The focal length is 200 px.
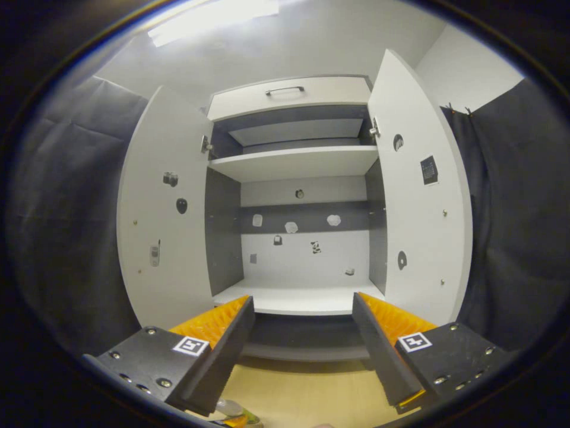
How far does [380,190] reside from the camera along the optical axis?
18.70 inches

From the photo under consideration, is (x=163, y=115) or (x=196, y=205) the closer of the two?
(x=163, y=115)

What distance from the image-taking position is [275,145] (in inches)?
29.34

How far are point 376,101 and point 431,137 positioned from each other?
27.4cm

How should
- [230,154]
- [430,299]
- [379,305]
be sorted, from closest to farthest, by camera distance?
[379,305]
[430,299]
[230,154]

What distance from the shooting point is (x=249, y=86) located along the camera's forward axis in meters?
0.51

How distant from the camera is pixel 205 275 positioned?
47.2cm

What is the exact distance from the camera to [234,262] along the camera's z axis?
2.174 feet

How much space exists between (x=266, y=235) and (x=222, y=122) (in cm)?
48.5

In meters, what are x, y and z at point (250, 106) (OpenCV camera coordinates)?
(-0.112, -0.373, 0.494)

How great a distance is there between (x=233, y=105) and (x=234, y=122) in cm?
6.9

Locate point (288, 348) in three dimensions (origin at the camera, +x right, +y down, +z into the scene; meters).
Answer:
(-0.001, 0.526, 0.504)

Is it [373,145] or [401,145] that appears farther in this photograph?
[373,145]

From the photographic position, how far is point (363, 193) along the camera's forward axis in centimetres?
65.7

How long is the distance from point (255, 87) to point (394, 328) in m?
0.72

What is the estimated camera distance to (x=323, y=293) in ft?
1.82

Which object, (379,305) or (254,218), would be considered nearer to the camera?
(379,305)

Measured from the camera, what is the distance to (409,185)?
277mm

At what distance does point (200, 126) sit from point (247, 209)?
0.40 meters

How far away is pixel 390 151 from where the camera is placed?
344 millimetres

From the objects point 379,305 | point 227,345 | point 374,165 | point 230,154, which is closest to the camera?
point 227,345

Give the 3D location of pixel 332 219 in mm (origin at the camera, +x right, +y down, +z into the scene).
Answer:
(171, 21, 675)

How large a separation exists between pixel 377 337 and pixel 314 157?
1.610ft
